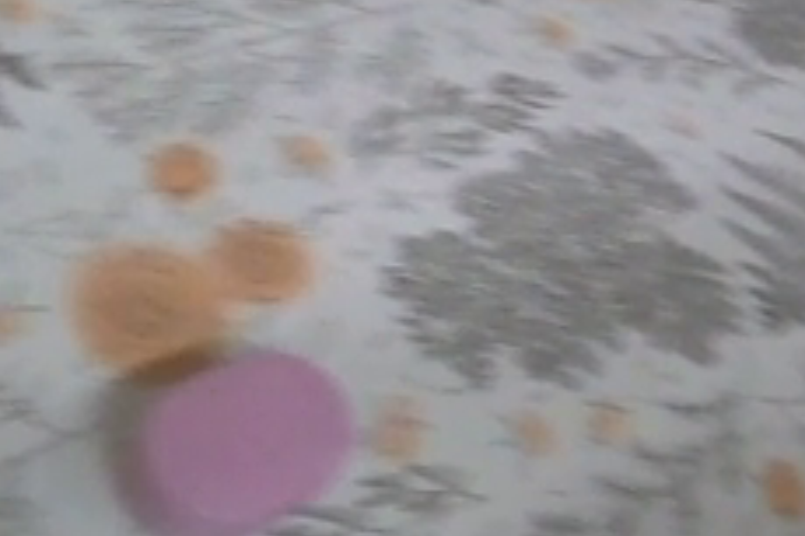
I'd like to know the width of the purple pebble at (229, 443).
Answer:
About 2.4in, judging by the image.
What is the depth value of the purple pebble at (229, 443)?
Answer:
Its depth is about 13.5in.
